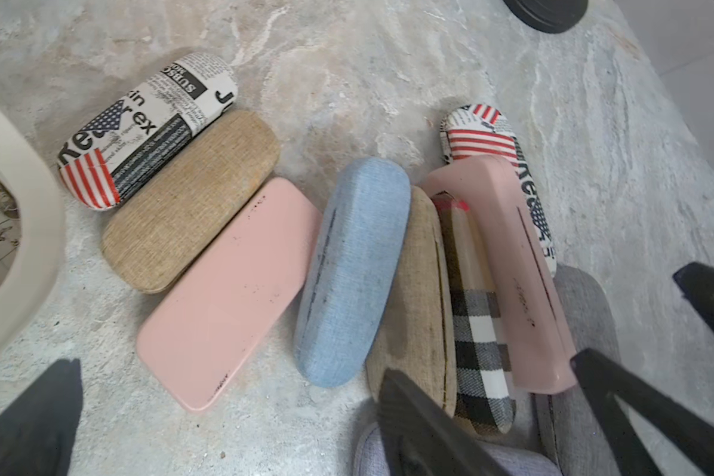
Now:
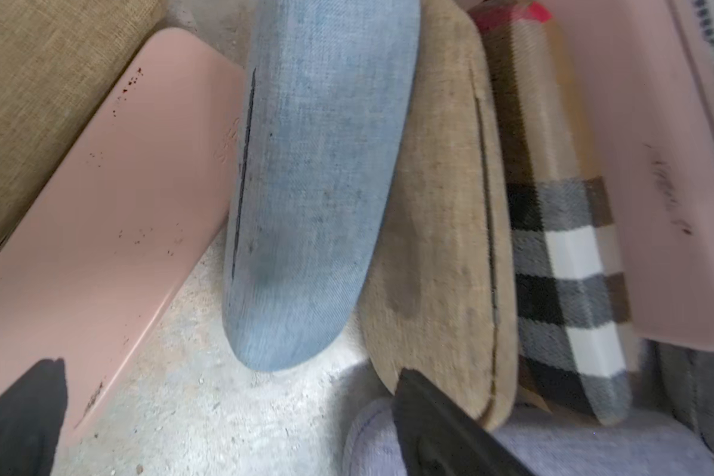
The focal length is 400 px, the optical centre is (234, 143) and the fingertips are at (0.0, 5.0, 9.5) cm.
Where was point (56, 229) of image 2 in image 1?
[212, 276]
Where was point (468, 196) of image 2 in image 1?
[432, 289]
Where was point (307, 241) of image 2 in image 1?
[353, 301]
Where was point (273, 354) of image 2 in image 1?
[325, 371]
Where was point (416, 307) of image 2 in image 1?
[404, 351]
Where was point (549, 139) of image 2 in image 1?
[469, 268]
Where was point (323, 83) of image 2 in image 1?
[370, 221]
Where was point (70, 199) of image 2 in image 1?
[222, 260]
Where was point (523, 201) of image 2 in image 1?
[457, 300]
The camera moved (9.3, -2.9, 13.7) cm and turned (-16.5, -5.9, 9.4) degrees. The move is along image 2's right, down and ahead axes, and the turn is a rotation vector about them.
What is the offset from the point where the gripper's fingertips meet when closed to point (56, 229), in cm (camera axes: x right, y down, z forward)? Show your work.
Match in image 1: (212, 276)
Lens distortion: small
Corrected for the turn = (212, 276) rotated by (16.5, 5.9, -9.4) degrees = (265, 155)
Parallax in x = 265 - 56 = 209 px
Pixels from centre = 265 - 234 = 31 px
Depth = (focal length * move right - pixels from centre * move ahead) / parallax = (400 * 9.3 - 31 * 13.7) / 209 = (3720 - 424.7) / 209 = 3295.3 / 209 = 15.8 cm
Right of the camera ~ -7.0 cm
Down from the camera ~ 3.1 cm
Offset = (right, down, depth) - fingertips = (-7.0, 3.1, 15.8) - (0.0, 5.0, 9.5) = (-7.0, -1.9, 6.3) cm
Is that point where the fingertips would close? no
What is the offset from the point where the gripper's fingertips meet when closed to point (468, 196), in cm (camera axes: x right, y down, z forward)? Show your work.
Match in image 1: (432, 289)
Lens distortion: small, but non-square pixels can throw off triangulation
Depth by eye ~ 14.0 cm
Right of the camera ~ 8.2 cm
Down from the camera ~ 1.7 cm
Offset = (right, down, depth) - fingertips = (8.2, 1.7, 14.0) - (0.0, 5.0, 9.5) = (8.2, -3.3, 4.5) cm
Is that point where the fingertips would close? no
